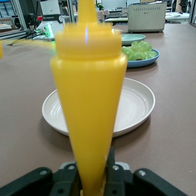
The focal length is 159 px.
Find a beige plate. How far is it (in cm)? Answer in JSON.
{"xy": [136, 106], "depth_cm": 28.7}
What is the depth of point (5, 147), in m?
0.227
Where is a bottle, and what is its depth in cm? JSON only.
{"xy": [89, 94], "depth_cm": 6.3}
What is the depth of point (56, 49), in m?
0.065
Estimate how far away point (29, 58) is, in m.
0.658
